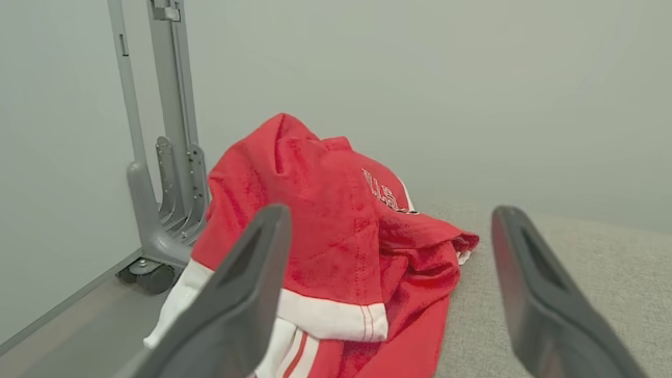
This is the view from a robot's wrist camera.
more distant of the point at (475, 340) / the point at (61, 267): the point at (61, 267)
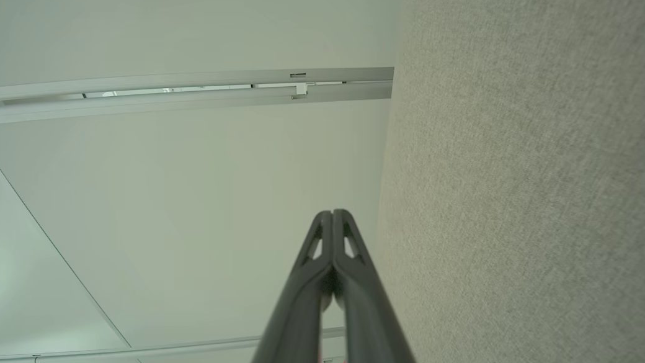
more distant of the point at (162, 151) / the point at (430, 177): the point at (162, 151)
